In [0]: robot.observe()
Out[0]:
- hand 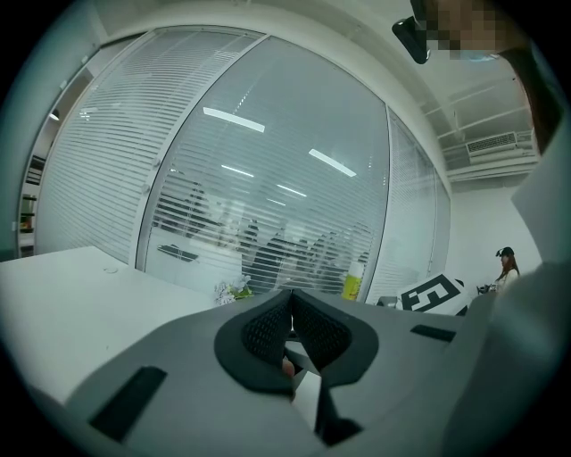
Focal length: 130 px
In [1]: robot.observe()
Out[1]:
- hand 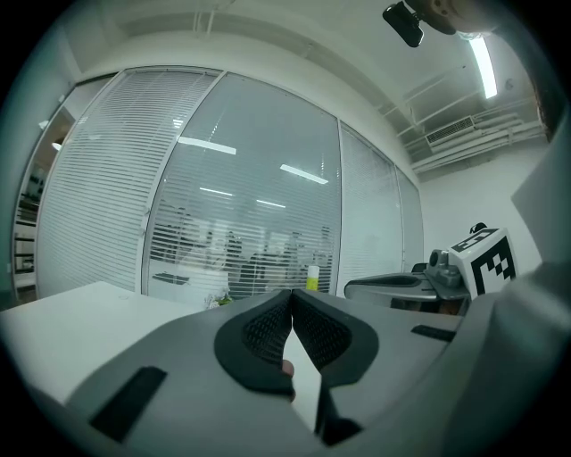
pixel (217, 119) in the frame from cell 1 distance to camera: 605mm
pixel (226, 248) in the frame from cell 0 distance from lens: 425mm
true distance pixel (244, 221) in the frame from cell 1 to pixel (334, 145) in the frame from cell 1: 924mm
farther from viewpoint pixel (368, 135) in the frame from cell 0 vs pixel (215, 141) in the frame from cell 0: Pixel (368, 135) in the frame from cell 0
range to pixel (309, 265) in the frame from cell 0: 524mm
